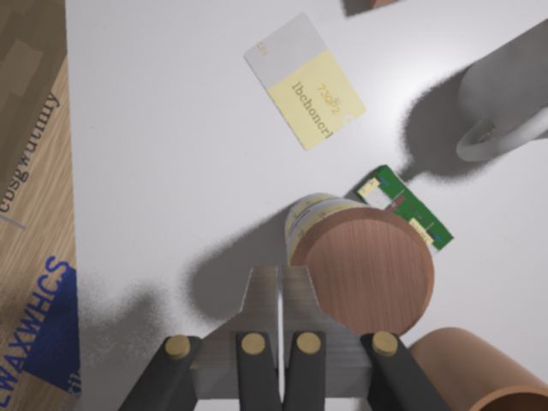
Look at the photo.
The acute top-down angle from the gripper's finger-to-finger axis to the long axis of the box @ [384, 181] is 47 degrees.
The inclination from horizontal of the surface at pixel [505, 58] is 90 degrees.
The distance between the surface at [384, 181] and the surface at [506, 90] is 8.6 cm.
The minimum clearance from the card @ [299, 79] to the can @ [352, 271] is 3.3 cm.
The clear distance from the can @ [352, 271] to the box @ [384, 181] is 1.0 cm.
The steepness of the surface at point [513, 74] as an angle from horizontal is 90 degrees.
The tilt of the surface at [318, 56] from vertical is 90 degrees.
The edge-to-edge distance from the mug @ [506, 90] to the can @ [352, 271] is 6.8 cm.
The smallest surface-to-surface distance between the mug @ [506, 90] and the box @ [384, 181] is 3.6 cm.
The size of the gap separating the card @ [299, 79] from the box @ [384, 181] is 3.9 cm.
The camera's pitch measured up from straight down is 5 degrees.
